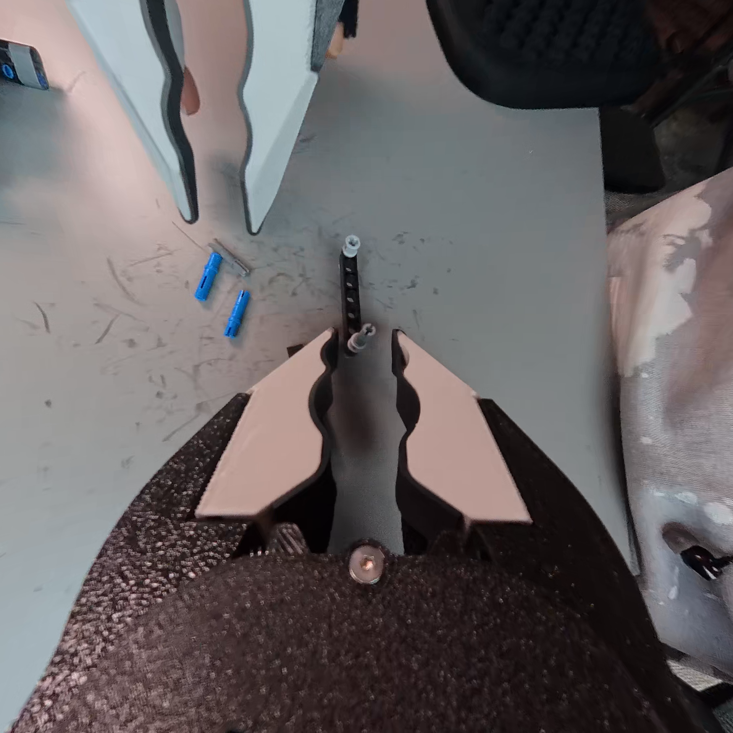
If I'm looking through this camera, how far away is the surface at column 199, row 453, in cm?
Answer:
The camera is 7.6 centimetres from the surface at column 199, row 453.
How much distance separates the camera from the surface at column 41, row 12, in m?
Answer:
Close to 0.158 metres.
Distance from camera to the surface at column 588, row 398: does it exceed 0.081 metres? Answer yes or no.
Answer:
yes
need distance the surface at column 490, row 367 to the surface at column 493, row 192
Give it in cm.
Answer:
About 11.6 centimetres, straight-line.
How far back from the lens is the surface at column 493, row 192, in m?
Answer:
Somewhere near 0.198 metres.
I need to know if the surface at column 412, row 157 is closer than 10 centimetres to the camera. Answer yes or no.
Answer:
no
